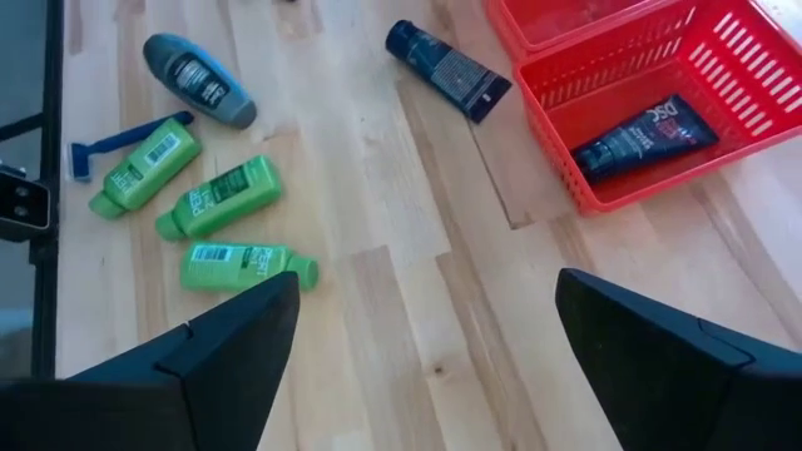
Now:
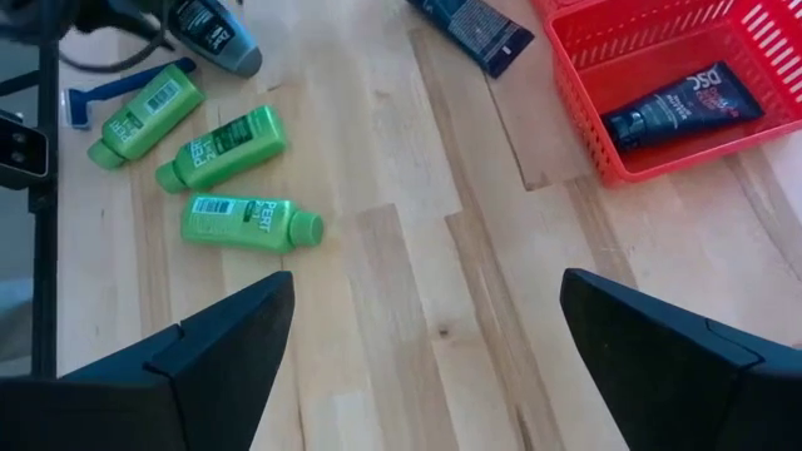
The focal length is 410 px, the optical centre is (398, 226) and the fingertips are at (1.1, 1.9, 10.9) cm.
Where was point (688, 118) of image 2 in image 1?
[651, 147]
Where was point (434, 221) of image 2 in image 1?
[425, 261]
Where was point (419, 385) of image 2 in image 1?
[415, 424]
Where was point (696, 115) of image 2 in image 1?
[658, 145]
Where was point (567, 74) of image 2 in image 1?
[537, 115]
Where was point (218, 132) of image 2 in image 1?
[216, 181]
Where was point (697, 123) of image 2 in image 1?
[660, 152]
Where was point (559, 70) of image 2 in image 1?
[530, 112]
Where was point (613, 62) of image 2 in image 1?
[577, 100]
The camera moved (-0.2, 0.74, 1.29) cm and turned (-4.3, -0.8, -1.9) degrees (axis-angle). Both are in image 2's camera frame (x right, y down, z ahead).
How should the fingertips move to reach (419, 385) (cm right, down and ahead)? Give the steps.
In image 1: (415, 424)
Lens distortion: small
With the camera's turn undone = (415, 424) rotated by (4.3, 0.8, 1.9) degrees = (414, 388)
Disparity in x = 414 − 419 = -5 px, too small to triangulate
Depth by eye ≈ 25.3 cm
Right of the camera = (x − centre x) × depth / focal length = (419 − 398) × 25.3 / 410 = 1.3 cm
Down from the camera = (y − centre y) × depth / focal length = (385 − 226) × 25.3 / 410 = 9.8 cm
From the fingertips = (right, down, depth) − fingertips = (1.3, 9.8, 25.3) − (1.1, 1.9, 10.9) = (0.2, 7.9, 14.4) cm
Between the fingers? no
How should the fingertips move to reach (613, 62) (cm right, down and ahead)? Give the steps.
In image 1: (577, 100)
Lens distortion: small, but the shift is too small to rely on once the turn is undone
Depth by eye ≈ 28.0 cm
Right of the camera ≈ 14.9 cm
Down from the camera ≈ -11.4 cm
From the fingertips = (right, down, depth) − fingertips = (14.9, -11.4, 28.0) − (1.1, 1.9, 10.9) = (13.8, -13.3, 17.1) cm
Between the fingers? no
